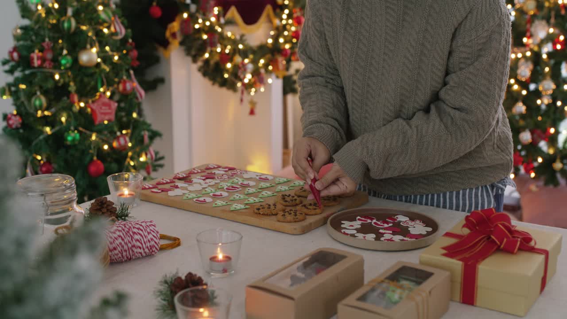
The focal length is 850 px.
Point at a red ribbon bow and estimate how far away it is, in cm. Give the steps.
Location: (485, 244)
Opposite edges: (444, 256), (527, 232)
Size in the image = sqrt((527 - 444)**2 + (256 - 232)**2) = 86 px
Physical size ~ 13.9 cm
Depth = focal length * physical size / size in the image = 850 * 13.9 / 86 = 137.4 cm
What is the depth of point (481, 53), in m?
1.721
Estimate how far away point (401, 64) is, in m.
1.824
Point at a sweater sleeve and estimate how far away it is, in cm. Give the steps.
Location: (446, 112)
Opposite edges: (361, 180), (509, 17)
Size in the image = sqrt((509 - 361)**2 + (180 - 17)**2) = 220 px
Physical size ~ 45.9 cm
Depth = focal length * physical size / size in the image = 850 * 45.9 / 220 = 177.3 cm
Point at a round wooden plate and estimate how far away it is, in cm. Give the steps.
Location: (383, 238)
Opposite edges: (326, 225), (436, 232)
Size in the image = sqrt((436 - 326)**2 + (232 - 225)**2) = 110 px
Physical size ~ 21.1 cm
Depth = focal length * physical size / size in the image = 850 * 21.1 / 110 = 163.0 cm
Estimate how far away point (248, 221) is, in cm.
168.2
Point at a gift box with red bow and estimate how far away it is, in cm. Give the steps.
Location: (495, 261)
Opposite edges: (423, 252), (556, 270)
Size in the image = sqrt((556 - 423)**2 + (270 - 252)**2) = 134 px
Physical size ~ 21.2 cm
Depth = focal length * physical size / size in the image = 850 * 21.2 / 134 = 134.5 cm
